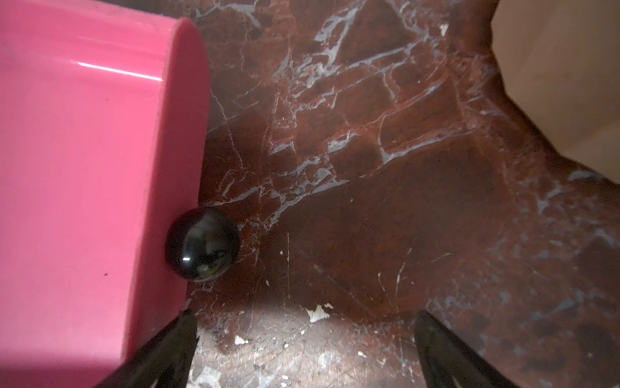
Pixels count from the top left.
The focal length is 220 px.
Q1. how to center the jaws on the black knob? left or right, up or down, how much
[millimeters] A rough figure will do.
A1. Left: 40 mm, up: 34 mm

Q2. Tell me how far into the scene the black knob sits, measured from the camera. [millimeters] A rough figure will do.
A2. Approximately 86 mm

